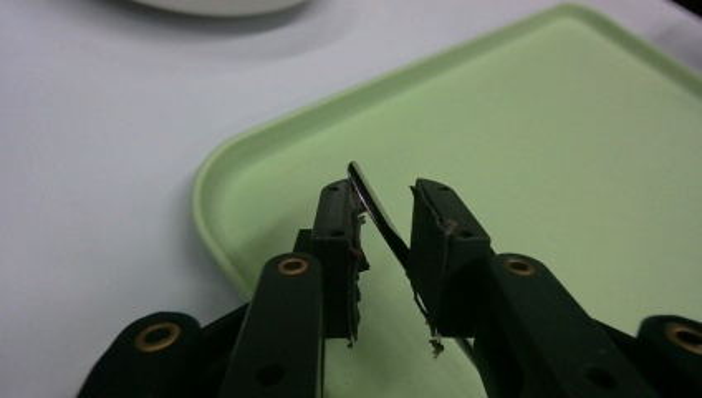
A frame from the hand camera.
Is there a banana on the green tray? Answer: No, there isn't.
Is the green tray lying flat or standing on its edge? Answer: The green tray is lying flat.
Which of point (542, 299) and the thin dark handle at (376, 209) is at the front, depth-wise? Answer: point (542, 299)
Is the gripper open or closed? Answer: The gripper is partly open, with a gap between its fingertips.
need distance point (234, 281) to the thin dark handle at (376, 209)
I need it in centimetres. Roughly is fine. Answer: 5
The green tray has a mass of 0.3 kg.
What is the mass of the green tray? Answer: The green tray has a mass of 0.3 kg.
